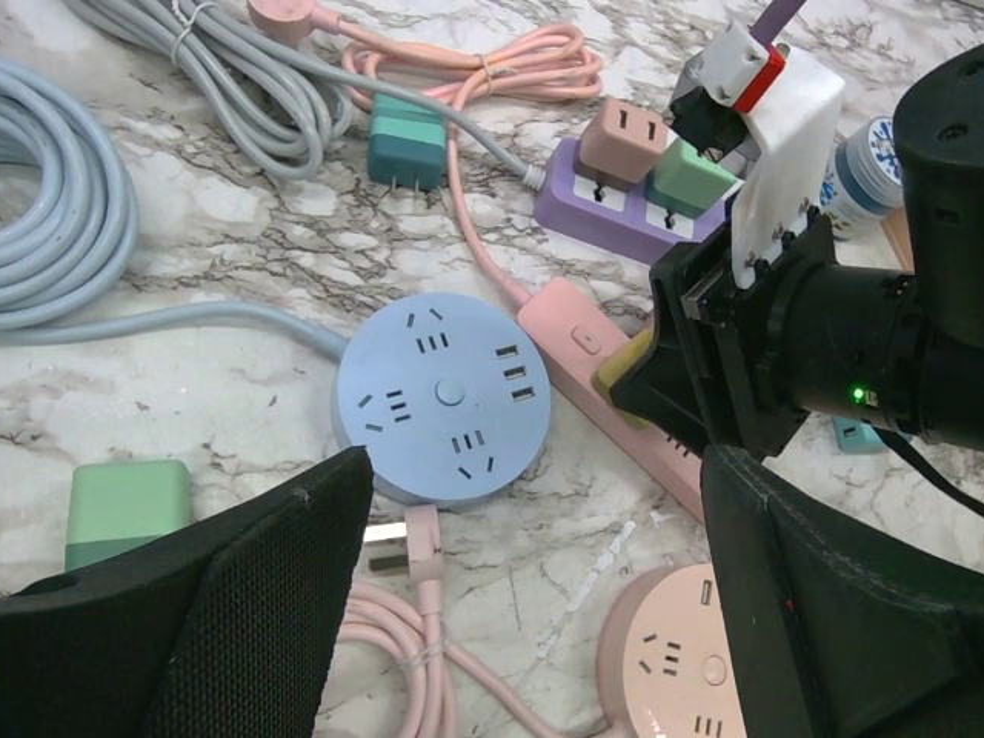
**Question:** Listing them left to right as the camera sees them, which should I name first, the blue round socket hub or the purple power strip located at (614, 229)?
**Answer:** the blue round socket hub

**Question:** Calling sorted(objects, key=lambda o: o.y) on pixel coordinates with y pointing down, which is last, the purple power strip located at (614, 229) or the blue round socket hub?
**Answer:** the blue round socket hub

**Question:** If you stuck a marker halfway between the blue round socket hub and the green plug cube located at (129, 498), which side of the marker would the blue round socket hub be on, left or right?
**Answer:** right

**Question:** Which way should the green plug cube located at (129, 498) be pushed to move it toward the middle of the photo, right or left?
**Answer:** right

